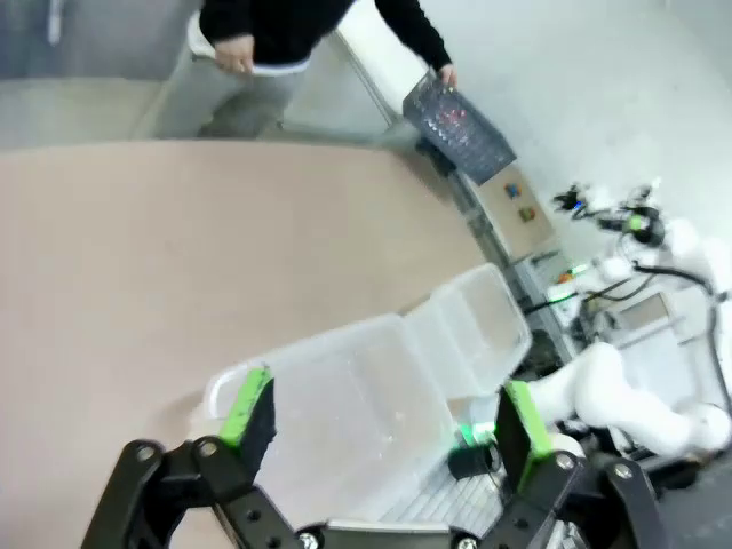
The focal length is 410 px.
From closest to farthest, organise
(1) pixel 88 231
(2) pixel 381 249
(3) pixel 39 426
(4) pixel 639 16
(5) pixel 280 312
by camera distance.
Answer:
(3) pixel 39 426 < (1) pixel 88 231 < (5) pixel 280 312 < (2) pixel 381 249 < (4) pixel 639 16

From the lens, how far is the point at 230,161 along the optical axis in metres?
0.80

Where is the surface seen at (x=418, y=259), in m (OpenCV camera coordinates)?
(0.156, -0.062, 1.048)

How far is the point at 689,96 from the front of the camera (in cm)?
131.0

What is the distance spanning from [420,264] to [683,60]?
5.569 ft

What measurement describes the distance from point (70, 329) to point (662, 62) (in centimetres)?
228.2

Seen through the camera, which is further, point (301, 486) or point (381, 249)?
point (381, 249)

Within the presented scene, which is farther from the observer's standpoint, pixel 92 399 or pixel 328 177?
pixel 328 177

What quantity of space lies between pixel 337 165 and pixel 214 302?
20.97 inches

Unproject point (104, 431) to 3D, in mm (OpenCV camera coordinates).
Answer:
(-275, 162, 374)

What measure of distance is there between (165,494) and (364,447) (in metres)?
0.60

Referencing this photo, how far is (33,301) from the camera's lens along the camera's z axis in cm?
38.5

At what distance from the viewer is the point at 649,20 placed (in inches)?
52.26

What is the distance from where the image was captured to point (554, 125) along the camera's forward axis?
1.75 metres

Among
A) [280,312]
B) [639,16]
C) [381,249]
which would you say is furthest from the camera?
[639,16]

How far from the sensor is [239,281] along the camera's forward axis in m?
0.67

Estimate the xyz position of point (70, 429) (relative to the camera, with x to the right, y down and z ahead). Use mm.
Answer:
(-303, 154, 346)

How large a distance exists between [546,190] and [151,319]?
184.8cm

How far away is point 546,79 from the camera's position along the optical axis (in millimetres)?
1726

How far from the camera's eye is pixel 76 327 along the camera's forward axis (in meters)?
0.41

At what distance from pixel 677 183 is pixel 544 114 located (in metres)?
0.73

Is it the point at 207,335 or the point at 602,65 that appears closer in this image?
the point at 207,335

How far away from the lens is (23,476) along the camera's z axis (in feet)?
0.91
